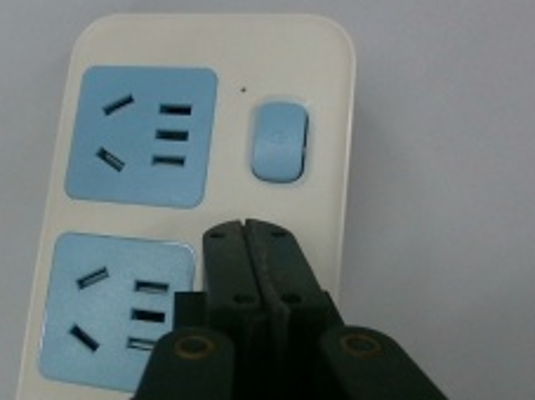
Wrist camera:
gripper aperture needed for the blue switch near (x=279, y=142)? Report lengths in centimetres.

1.1

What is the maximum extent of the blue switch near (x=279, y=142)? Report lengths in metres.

0.018

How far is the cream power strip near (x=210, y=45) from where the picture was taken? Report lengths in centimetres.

12.1

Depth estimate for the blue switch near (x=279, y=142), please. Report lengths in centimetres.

11.3

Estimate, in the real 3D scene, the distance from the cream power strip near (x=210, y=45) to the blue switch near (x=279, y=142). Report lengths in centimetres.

3.0

